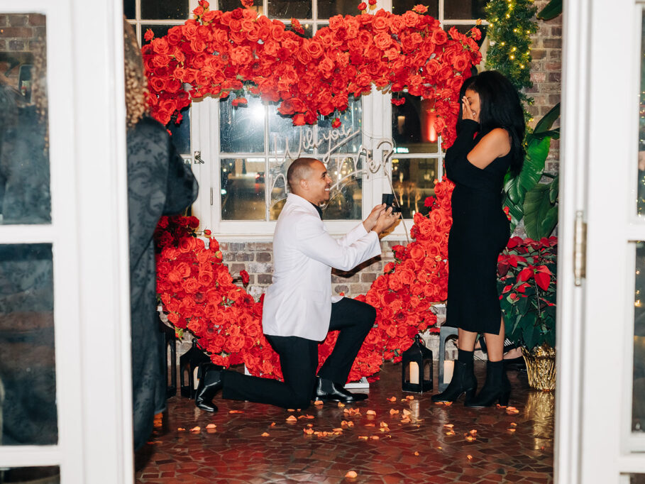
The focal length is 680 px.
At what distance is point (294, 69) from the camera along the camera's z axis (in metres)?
3.81

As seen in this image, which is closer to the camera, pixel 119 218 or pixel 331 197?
pixel 119 218

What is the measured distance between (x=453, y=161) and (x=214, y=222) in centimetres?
200

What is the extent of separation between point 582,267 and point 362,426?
2190 millimetres

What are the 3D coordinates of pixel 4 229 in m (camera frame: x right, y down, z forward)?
(-0.67, -0.03, 1.44)

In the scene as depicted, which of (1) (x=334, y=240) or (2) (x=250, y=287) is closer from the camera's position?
(1) (x=334, y=240)

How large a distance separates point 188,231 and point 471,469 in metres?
2.12

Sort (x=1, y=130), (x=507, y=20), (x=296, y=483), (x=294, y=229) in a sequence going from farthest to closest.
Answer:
1. (x=507, y=20)
2. (x=294, y=229)
3. (x=296, y=483)
4. (x=1, y=130)

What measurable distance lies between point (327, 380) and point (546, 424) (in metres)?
1.20

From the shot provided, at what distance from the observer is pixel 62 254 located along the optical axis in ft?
4.78

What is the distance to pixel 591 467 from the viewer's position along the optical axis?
4.92 ft

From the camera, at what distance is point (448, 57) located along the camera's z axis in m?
3.78

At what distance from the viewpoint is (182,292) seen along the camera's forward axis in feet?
12.6

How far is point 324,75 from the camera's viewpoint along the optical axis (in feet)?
12.4

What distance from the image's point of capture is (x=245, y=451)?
3.16 m

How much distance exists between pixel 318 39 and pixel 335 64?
6.9 inches

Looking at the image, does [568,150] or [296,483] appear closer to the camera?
[568,150]

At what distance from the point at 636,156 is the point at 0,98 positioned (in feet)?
4.51

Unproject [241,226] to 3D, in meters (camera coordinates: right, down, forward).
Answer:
(-0.58, -0.11, 4.90)

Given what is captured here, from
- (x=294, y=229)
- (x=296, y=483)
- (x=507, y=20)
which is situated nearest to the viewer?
(x=296, y=483)

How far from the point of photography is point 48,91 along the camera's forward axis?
144cm

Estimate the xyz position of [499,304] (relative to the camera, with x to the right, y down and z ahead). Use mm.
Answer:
(923, 324, 3563)

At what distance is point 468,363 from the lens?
12.2 feet
